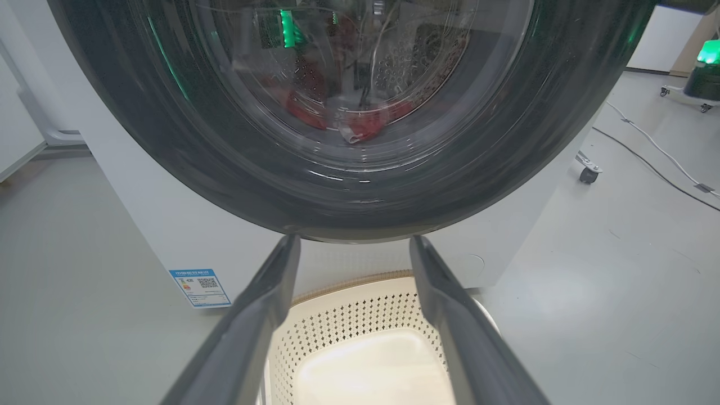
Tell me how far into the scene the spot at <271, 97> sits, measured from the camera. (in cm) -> Around 28.9 centimetres.
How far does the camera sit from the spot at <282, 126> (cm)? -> About 29.9 centimetres.
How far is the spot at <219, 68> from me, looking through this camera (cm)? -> Approximately 25.7 centimetres.
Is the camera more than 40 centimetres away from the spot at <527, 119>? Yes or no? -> No
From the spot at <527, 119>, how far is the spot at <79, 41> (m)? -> My estimate is 0.370 metres.
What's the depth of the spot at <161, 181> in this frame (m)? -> About 0.298 metres from the camera.
